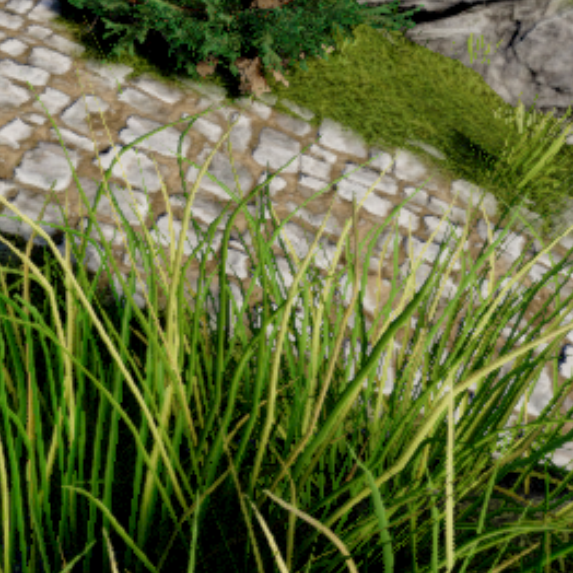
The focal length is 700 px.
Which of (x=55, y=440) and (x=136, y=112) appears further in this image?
(x=136, y=112)

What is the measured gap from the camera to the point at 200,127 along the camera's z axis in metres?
4.38

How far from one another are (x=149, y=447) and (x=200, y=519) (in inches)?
8.4

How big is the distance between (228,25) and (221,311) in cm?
392

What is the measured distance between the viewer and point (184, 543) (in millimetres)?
1230

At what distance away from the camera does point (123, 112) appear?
422cm

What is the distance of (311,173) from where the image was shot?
14.6ft

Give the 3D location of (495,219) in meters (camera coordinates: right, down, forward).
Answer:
(1.31, -0.47, 4.79)

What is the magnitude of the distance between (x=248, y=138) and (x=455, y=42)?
255 centimetres

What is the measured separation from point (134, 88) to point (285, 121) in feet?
3.46

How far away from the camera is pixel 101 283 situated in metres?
3.35

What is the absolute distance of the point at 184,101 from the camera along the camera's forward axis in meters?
4.50

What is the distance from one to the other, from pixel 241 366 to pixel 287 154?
3494 millimetres

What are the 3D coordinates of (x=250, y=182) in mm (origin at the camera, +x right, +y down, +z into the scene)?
(-242, -649, 4205)

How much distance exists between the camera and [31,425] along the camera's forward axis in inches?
47.7

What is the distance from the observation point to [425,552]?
4.88ft

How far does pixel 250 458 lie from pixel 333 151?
3.55 metres

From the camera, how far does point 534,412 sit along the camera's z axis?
3.82 metres

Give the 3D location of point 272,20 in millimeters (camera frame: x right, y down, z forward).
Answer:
(-112, -1806, 4553)
